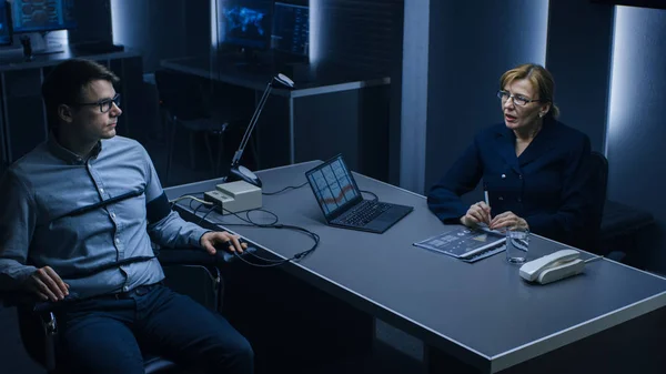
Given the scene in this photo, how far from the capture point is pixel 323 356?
3.54m

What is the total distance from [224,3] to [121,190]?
2646 millimetres

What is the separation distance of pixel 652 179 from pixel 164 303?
8.36 feet

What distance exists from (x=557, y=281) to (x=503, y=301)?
0.74ft

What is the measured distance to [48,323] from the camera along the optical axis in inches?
94.3

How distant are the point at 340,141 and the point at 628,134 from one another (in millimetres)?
1658

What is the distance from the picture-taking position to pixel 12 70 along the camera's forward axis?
4305mm

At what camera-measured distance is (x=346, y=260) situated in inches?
106

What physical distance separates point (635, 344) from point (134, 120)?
10.1 feet

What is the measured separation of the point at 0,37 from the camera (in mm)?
4359

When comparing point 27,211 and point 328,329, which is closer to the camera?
point 27,211

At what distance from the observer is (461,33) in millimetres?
4996

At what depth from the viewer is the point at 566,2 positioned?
14.2 ft

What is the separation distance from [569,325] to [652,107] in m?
2.28

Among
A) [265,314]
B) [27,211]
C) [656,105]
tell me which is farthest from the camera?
[656,105]

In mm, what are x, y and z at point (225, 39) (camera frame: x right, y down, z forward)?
(-615, -848, 5254)

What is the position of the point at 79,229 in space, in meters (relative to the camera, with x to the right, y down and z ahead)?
(-0.73, 0.12, 2.62)

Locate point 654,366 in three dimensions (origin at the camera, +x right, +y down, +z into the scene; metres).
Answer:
(0.90, 0.50, 2.56)

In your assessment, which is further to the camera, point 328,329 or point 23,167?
point 328,329

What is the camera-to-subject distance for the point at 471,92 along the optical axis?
502 cm

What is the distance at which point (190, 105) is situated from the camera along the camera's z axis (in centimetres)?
502

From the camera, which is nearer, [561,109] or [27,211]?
[27,211]

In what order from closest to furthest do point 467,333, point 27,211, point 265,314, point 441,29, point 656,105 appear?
point 467,333, point 27,211, point 265,314, point 656,105, point 441,29
